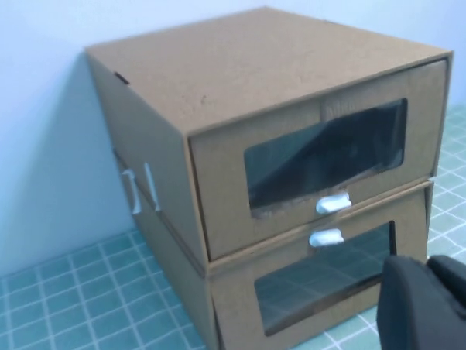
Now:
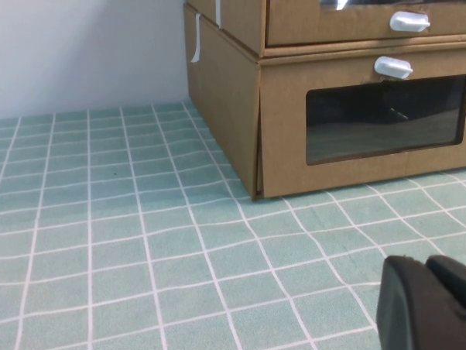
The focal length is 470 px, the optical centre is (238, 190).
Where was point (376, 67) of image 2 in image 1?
[311, 243]
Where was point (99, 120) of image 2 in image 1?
[51, 280]
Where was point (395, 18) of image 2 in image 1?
[319, 204]
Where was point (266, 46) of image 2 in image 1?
[210, 261]
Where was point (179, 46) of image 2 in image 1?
[117, 184]
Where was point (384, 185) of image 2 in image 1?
[338, 328]
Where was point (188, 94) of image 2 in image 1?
[134, 224]
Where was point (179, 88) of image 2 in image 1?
[125, 221]
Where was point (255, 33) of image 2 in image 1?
[197, 249]
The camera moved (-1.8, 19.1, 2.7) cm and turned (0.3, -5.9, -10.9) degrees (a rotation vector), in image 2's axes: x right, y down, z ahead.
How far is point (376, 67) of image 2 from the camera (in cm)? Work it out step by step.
Same point in image 1: (311, 243)
Lens distortion: small
With the camera's turn undone = (311, 243) rotated by (-0.3, 5.9, 10.9) degrees = (349, 264)
Disparity in y = 264 - 67 = 197 px
Pixels from centre = 264 - 190 = 74 px
Depth = (focal length * move down - pixels from centre * move ahead) / disparity = (470 * 19.1 - 74 * 2.7) / 197 = (8977 - 199.8) / 197 = 8777.2 / 197 = 44.6 cm
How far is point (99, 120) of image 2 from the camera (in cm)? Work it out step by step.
Same point in image 1: (51, 280)
Lens distortion: small
With the camera's turn undone = (51, 280) rotated by (-0.3, 5.9, 10.9) degrees = (91, 248)
Disparity in y = 248 - 120 = 128 px
Pixels from centre = 248 - 190 = 58 px
Depth = (focal length * move down - pixels from centre * move ahead) / disparity = (470 * 19.1 - 58 * 2.7) / 128 = (8977 - 156.6) / 128 = 8820.4 / 128 = 68.9 cm
